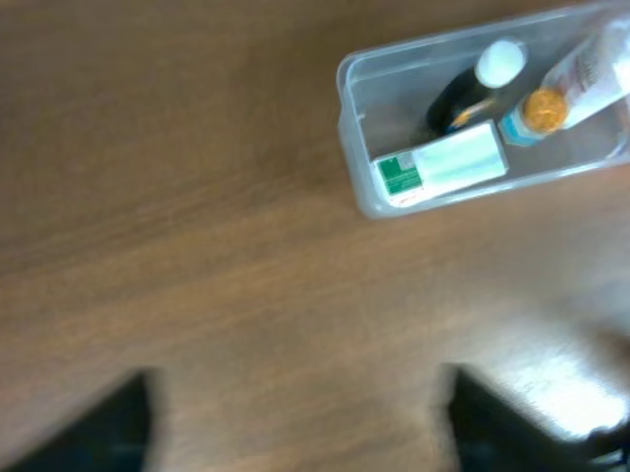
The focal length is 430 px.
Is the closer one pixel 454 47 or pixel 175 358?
pixel 454 47

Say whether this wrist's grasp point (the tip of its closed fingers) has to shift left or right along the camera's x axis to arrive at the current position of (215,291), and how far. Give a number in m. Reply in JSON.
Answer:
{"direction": "left", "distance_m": 0.092}

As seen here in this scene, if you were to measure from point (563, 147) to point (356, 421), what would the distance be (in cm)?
34.6

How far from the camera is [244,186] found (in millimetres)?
419

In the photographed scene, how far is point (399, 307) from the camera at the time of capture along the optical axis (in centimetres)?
41.6

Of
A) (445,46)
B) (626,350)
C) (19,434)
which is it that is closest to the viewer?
(445,46)

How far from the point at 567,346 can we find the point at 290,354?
27.3 centimetres

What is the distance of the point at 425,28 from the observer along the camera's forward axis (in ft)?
1.47

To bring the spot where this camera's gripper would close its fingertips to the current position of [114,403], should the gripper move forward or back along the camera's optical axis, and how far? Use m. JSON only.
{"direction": "back", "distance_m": 0.018}

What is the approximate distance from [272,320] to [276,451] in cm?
12.2

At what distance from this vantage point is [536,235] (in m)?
0.43

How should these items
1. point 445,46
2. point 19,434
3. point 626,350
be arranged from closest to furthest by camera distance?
point 445,46 < point 19,434 < point 626,350

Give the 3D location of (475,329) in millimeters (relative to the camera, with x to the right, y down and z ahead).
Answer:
(157, 92, 419)

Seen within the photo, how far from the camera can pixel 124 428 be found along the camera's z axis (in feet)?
0.26

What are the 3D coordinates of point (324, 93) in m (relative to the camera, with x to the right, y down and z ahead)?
(0.010, -0.145, 0.435)

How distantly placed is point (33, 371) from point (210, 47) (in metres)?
0.36

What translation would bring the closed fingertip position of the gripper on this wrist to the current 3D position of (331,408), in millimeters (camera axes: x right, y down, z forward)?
(19, 129, 308)

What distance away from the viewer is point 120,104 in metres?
0.42

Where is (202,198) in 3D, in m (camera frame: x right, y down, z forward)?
(-0.110, -0.037, 0.415)

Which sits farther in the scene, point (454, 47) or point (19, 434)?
point (19, 434)

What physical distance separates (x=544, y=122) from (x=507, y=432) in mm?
385

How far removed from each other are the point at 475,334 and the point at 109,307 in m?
0.35

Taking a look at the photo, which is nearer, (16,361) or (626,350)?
(16,361)

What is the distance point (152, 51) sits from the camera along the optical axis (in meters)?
0.43

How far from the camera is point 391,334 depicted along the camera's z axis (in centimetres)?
41.3

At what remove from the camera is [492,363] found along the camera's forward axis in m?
0.42

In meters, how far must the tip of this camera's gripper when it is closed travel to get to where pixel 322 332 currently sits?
0.32
